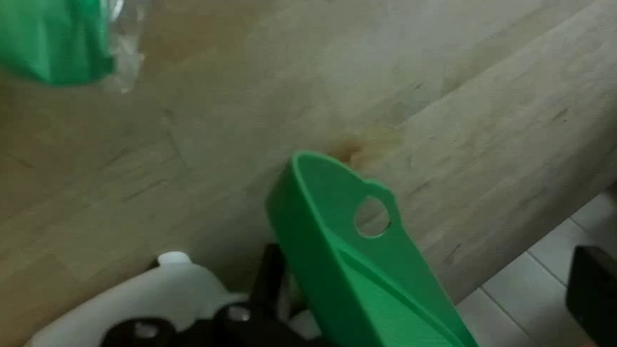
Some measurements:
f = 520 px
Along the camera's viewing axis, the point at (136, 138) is 6.8 inches out.
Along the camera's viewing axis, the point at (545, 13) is 11.0 inches out.
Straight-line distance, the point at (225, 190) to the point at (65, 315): 3.1 inches.
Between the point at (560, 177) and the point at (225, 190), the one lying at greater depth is the point at (560, 177).
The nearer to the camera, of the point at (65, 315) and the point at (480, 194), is the point at (65, 315).
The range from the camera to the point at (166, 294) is 8.2 inches.
